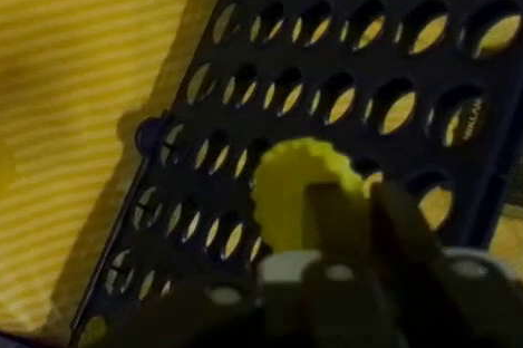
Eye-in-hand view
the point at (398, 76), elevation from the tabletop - 0.175 m
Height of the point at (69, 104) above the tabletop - 0.000 m
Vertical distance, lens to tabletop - 0.403 m
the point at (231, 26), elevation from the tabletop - 0.048 m
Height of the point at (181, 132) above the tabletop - 0.047 m
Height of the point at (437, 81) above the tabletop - 0.195 m
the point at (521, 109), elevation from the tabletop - 0.227 m
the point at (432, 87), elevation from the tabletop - 0.193 m
